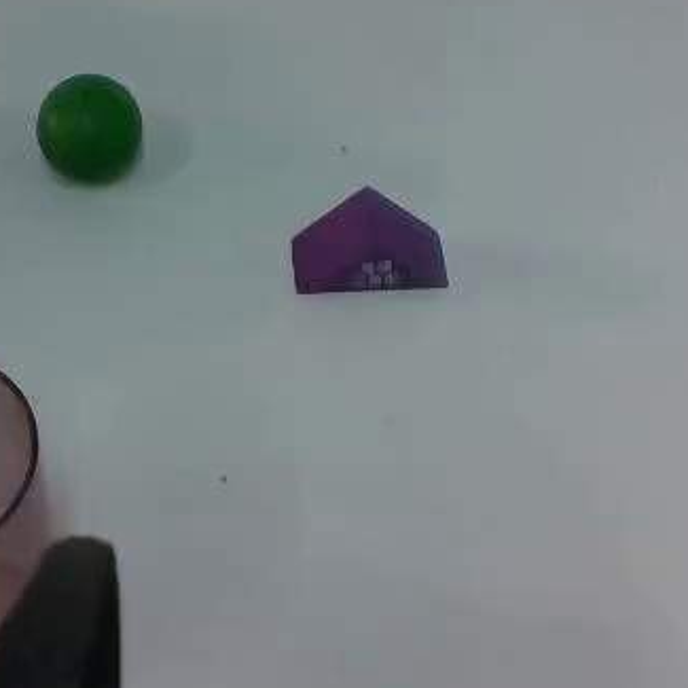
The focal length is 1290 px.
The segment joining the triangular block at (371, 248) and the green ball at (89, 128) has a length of 5 inches.
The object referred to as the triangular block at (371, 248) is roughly 2 inches long.
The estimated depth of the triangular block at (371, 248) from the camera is 19 inches.
